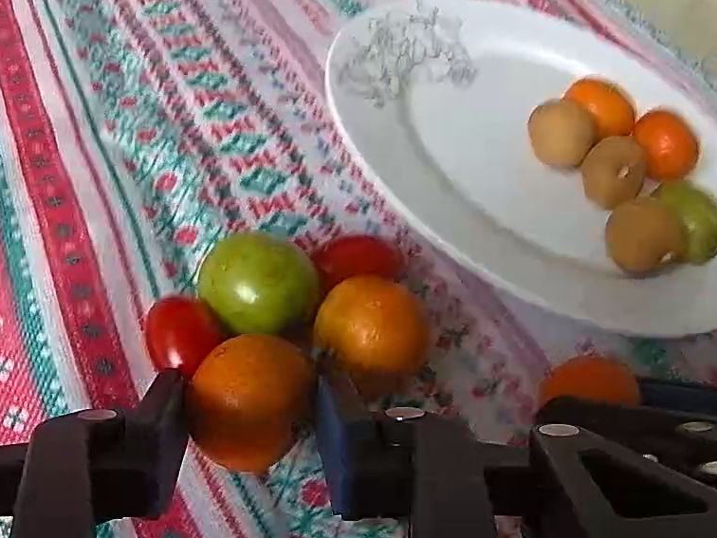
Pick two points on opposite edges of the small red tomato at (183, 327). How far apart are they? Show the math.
Real span: about 2.0 cm
Edge pixels: (152, 361), (205, 304)
Span in the image = sqrt((205 - 152)^2 + (361 - 304)^2) = 78 px
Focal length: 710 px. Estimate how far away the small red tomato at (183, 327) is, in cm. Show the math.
Distance = focal length * real span / span in the image = 710 * 2.0 / 78 = 18.2 cm
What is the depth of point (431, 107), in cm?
27.8
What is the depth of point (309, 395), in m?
0.150
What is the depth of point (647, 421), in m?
0.133
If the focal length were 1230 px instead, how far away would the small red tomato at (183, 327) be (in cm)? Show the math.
Distance = focal length * real span / span in the image = 1230 * 2.0 / 78 = 31.5 cm
